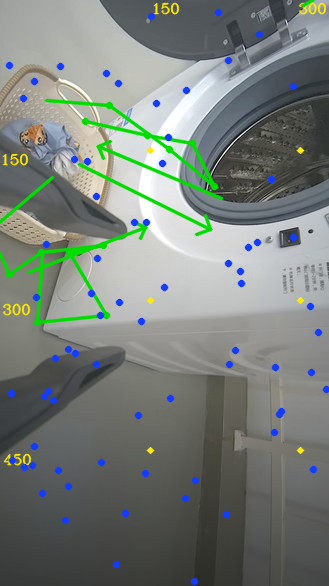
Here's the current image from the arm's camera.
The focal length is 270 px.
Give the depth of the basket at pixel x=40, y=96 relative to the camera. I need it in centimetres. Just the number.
48.2
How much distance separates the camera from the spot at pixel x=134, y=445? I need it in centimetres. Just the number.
68.6
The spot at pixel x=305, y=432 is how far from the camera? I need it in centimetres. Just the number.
91.2
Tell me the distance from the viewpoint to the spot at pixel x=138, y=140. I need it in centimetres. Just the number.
56.4
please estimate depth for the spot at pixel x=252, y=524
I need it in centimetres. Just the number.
95.1
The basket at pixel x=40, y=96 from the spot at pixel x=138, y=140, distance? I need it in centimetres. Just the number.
19.8
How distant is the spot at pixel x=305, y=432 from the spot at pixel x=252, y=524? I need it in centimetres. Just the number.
38.0
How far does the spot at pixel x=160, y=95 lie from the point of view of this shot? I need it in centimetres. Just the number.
58.4
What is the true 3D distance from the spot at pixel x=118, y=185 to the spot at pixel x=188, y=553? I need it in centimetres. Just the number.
102.6
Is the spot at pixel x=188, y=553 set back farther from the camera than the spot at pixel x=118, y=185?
Yep
